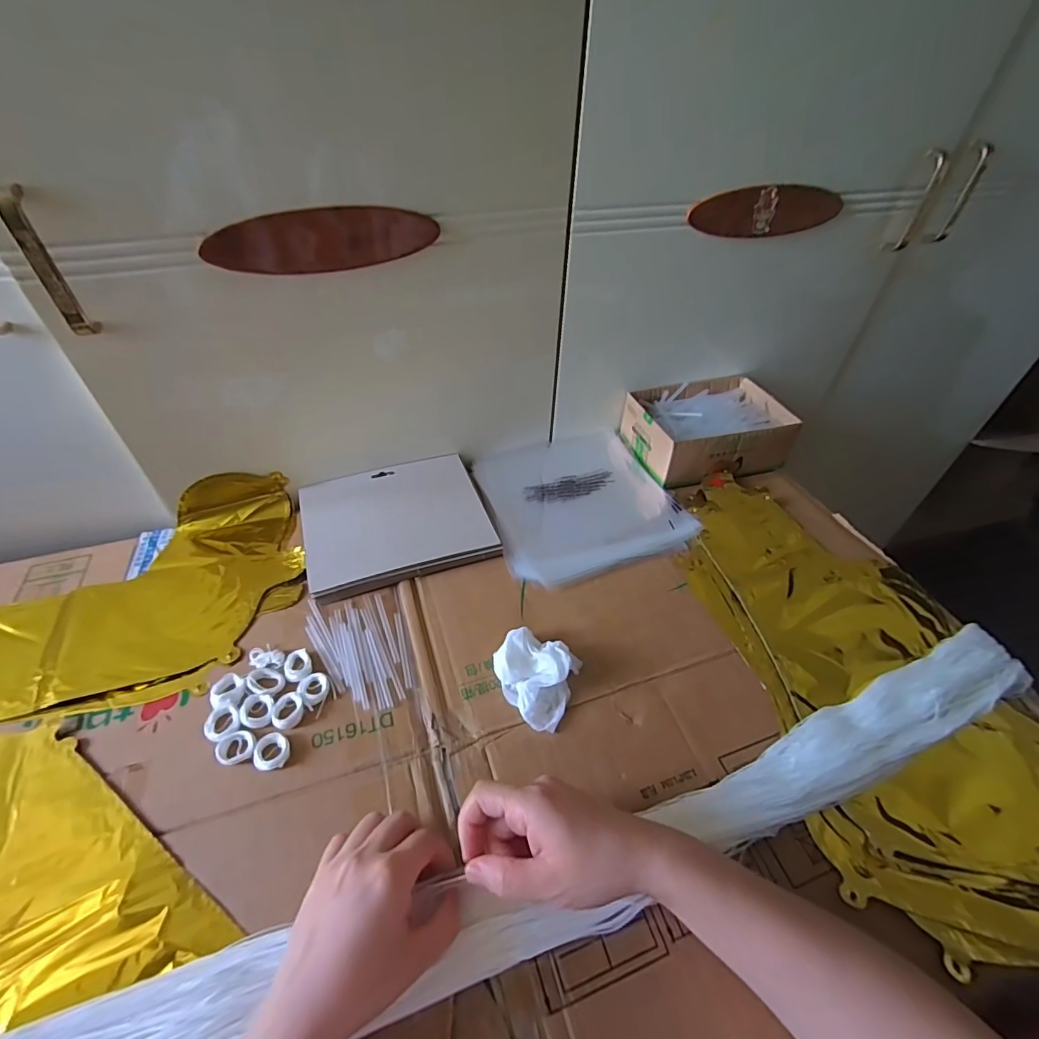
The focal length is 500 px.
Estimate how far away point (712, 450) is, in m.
0.631
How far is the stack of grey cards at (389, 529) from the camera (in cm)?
55.2
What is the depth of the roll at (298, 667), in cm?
43.5
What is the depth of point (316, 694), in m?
0.417
